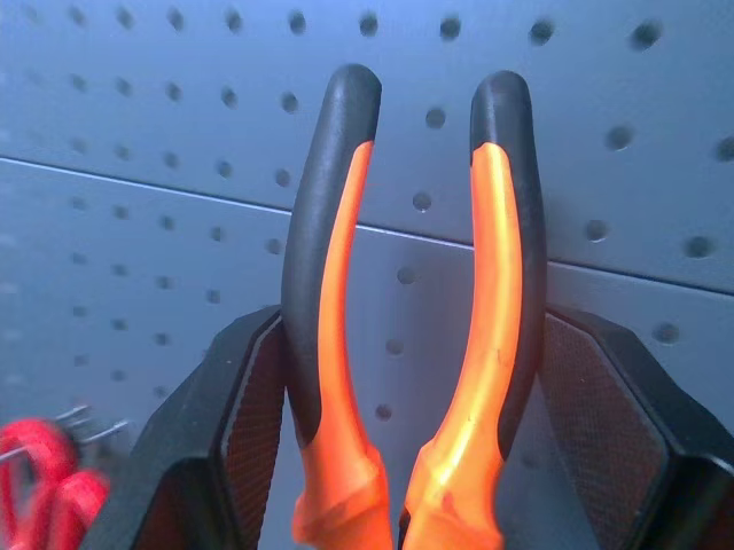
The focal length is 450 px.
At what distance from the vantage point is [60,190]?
0.607ft

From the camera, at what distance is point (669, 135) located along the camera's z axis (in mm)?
113

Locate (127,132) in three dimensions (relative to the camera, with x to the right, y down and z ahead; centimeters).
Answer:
(-8.8, -5.3, 16.9)

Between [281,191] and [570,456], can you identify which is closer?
[570,456]

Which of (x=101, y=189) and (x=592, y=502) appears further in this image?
(x=101, y=189)

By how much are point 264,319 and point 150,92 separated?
0.12m

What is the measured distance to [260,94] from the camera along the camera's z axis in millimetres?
149

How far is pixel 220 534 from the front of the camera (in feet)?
0.20

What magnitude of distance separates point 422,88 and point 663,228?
0.247 feet

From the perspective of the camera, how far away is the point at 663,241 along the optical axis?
0.383ft

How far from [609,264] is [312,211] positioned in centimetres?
8.6

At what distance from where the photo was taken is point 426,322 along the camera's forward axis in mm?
142

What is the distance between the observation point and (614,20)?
0.11 m

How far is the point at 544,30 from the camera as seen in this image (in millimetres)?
119

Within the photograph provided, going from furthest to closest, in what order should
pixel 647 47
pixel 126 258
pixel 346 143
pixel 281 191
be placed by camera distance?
pixel 126 258 → pixel 281 191 → pixel 647 47 → pixel 346 143

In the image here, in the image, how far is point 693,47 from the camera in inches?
4.28

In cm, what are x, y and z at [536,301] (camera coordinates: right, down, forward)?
(3.1, 0.5, 8.1)

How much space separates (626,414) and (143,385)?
177mm

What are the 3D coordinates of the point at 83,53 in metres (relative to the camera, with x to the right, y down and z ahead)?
(-0.105, -0.083, 0.169)

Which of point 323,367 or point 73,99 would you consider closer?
point 323,367

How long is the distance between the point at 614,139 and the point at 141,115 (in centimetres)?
15.6

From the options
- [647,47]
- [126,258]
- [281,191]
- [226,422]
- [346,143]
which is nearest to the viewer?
[226,422]
